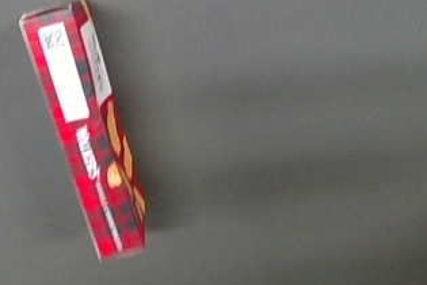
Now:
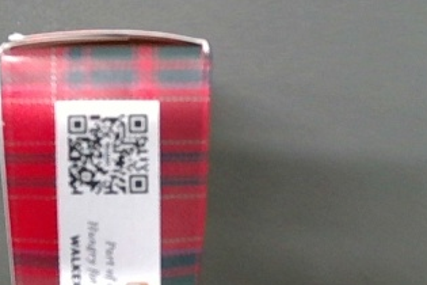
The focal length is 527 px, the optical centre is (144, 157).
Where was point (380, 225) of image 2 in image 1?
[224, 58]
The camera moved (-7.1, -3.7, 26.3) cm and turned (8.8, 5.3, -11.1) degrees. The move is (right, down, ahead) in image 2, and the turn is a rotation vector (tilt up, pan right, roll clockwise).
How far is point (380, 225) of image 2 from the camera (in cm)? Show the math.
Same point in image 1: (224, 58)
Lens distortion: small
Corrected for the turn = (224, 58) rotated by (-8.8, -5.3, 11.1) degrees = (183, 152)
Parallax in x = 183 − 380 = -197 px
Pixels from centre = 183 − 144 = 39 px
Depth = (focal length × move right − pixels from centre × move ahead) / parallax = (527 × (-7.1) − 39 × 26.3) / (-197) = (-3741.7 − 1025.7) / (-197) = -4767.4 / (-197) = 24.2 cm
